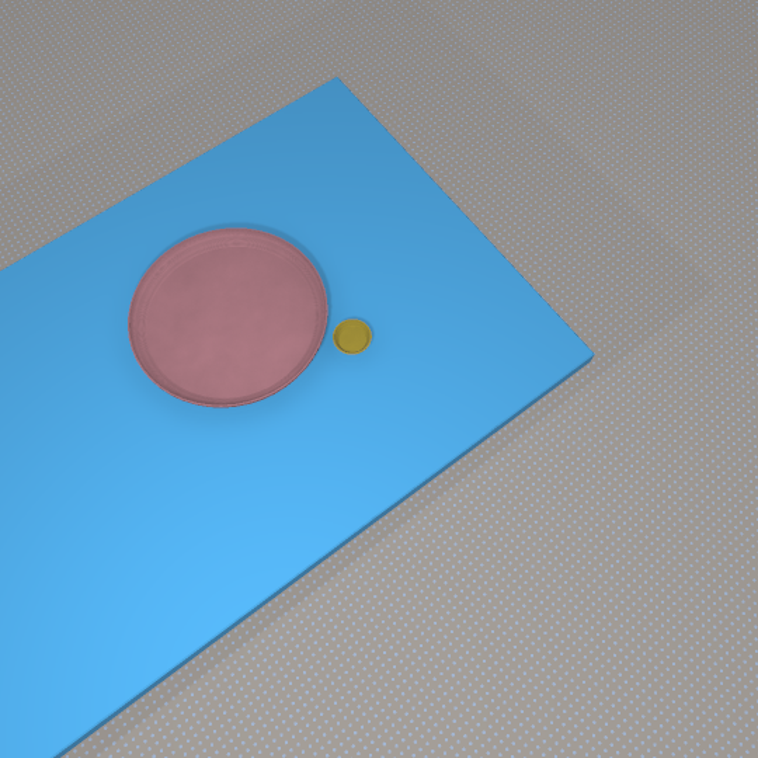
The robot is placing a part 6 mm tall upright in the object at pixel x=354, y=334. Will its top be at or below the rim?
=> Yes.
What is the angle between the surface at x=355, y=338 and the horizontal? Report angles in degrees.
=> 0 deg.
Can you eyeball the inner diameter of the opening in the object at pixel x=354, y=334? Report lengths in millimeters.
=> 47 mm.
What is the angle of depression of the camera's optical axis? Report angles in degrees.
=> 68 deg.
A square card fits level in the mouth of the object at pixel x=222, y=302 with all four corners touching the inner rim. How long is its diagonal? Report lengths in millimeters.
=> 255 mm.
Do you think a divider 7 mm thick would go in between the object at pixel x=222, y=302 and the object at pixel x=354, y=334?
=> Yes.
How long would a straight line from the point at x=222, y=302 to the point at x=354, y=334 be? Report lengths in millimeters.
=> 183 mm.
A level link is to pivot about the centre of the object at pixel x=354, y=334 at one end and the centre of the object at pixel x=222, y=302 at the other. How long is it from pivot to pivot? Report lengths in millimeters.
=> 164 mm.
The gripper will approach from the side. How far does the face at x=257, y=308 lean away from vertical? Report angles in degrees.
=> 90 deg.
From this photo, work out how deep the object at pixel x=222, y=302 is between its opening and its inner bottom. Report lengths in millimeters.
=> 19 mm.
